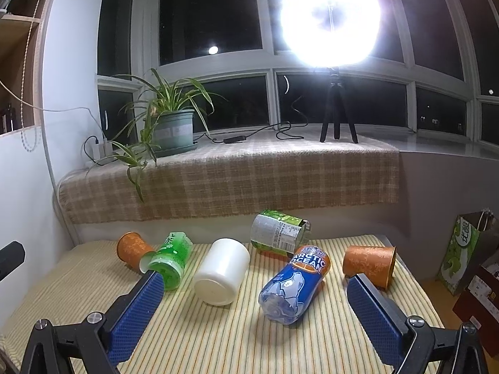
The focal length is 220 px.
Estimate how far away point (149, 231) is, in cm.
51.8
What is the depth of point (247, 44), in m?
0.957
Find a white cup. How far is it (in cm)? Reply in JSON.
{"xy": [216, 281], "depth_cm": 29.7}
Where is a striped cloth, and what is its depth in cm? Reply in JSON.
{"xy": [202, 363], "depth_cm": 22.5}
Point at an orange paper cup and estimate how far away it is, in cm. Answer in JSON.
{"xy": [374, 261], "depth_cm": 29.9}
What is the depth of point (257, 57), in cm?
97.2
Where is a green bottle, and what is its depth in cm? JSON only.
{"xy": [169, 261], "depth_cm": 34.2}
